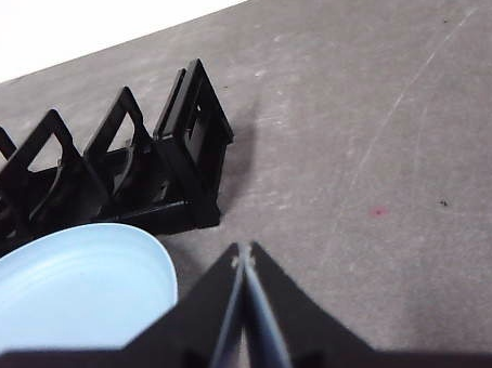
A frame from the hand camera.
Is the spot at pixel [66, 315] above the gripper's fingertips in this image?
no
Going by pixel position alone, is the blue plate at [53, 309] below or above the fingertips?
below
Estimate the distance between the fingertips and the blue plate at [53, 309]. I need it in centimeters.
24 centimeters
